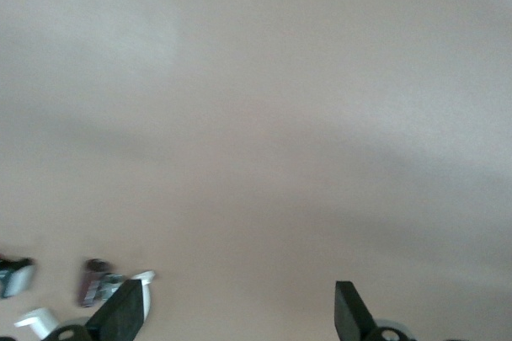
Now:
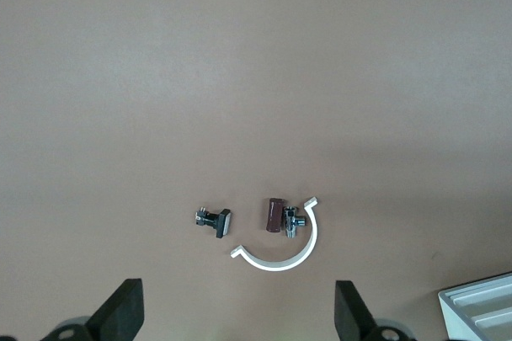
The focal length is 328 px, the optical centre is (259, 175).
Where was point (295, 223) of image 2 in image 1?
hidden
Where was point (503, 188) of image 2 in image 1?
[390, 310]
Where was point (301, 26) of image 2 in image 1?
[174, 40]
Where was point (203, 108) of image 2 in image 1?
[13, 115]
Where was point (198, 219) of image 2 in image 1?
out of view
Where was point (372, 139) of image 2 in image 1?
[242, 216]
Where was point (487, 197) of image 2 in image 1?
hidden
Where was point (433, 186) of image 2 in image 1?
[307, 290]
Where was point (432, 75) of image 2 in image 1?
[337, 155]
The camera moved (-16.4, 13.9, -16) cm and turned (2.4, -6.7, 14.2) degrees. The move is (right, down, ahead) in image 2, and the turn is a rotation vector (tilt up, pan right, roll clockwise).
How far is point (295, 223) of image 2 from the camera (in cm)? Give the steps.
In image 1: hidden, so can't triangulate
Depth ≈ 62.3 cm
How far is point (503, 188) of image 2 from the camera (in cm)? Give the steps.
In image 1: (390, 310)
Lens distortion: small
Corrected for the turn = (390, 310) rotated by (-2.4, 6.7, -14.2) degrees = (473, 291)
Shift in y = 291 - 188 = 103 px
Pixels from centre = 291 - 175 = 116 px
Depth = (focal length * move down - pixels from centre * move ahead) / shift = (328 * 13.9 - 116 * (-16)) / 103 = (4559.2 - (-1856)) / 103 = 6415.2 / 103 = 62.3 cm
